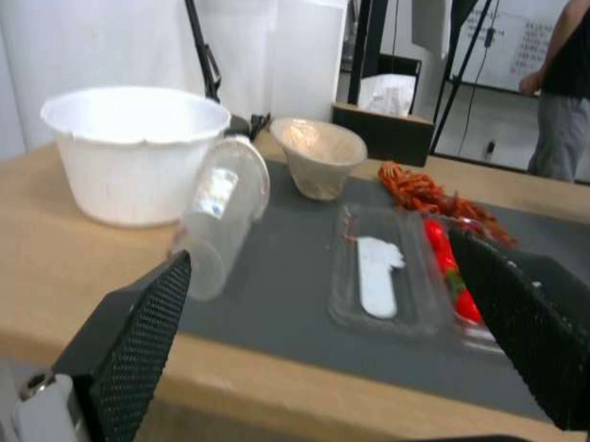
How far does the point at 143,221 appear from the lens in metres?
0.386

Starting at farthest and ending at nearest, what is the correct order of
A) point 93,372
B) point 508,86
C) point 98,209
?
point 508,86, point 98,209, point 93,372

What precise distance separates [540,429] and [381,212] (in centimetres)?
26.1

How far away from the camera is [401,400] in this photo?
246 millimetres

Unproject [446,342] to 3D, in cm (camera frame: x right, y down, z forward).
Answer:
(14.4, 8.7, 30.0)

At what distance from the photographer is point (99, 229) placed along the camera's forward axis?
0.377 meters

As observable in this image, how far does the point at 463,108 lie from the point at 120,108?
2966 millimetres

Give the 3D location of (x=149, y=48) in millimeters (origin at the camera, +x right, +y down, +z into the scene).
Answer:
(-388, -345, 830)

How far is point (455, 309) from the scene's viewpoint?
316 mm

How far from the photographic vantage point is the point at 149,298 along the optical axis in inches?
3.56

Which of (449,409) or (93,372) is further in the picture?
(449,409)

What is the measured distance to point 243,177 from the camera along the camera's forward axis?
35.0 centimetres

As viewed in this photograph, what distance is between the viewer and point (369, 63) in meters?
0.897

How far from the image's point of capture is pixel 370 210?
464 millimetres

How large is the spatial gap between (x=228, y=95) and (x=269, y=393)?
2.350 feet

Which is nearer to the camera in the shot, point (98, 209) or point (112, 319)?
point (112, 319)

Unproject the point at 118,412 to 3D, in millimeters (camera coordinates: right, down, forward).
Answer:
(-43, 35, 76)

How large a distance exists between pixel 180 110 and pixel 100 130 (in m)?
0.120

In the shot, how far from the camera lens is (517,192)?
685 mm

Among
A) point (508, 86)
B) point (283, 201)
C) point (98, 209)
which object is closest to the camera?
point (98, 209)

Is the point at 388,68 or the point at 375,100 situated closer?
the point at 375,100

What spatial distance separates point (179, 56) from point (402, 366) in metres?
0.801

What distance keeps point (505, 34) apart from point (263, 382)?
2.890m
